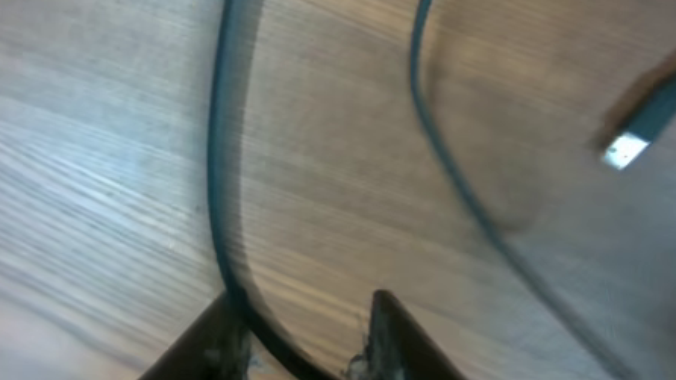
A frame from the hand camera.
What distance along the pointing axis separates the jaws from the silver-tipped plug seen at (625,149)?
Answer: 11.7cm.
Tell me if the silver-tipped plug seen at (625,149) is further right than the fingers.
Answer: Yes.
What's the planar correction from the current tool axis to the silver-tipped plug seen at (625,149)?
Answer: 13.4cm right, 2.4cm down.
